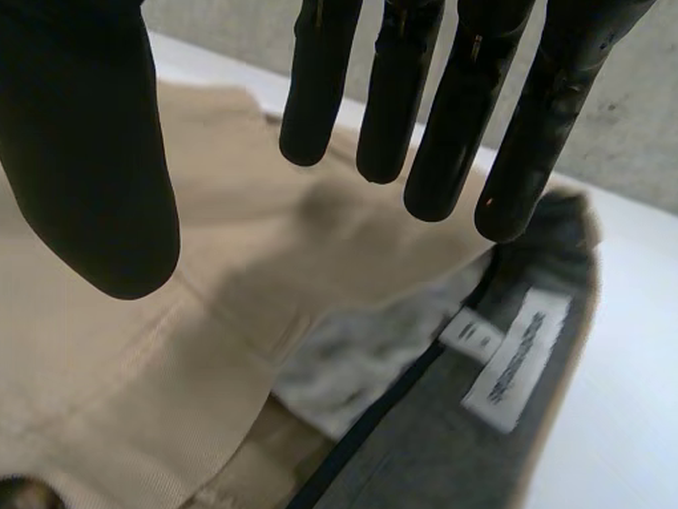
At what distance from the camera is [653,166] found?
51.9cm

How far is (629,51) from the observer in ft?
1.641

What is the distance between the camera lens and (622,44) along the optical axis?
1.642 feet

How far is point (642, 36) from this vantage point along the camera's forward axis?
19.35 inches

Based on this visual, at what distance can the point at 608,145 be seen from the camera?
0.532 metres

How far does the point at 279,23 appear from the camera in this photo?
0.665m

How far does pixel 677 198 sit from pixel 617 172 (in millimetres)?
60

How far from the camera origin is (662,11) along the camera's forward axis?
1.572 ft

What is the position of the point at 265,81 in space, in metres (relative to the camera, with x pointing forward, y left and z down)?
(0.647, 0.092, -0.214)

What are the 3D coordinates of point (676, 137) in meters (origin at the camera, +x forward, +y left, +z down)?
(0.504, -0.321, -0.112)

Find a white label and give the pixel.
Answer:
(515, 360)

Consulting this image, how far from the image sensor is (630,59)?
1.645ft
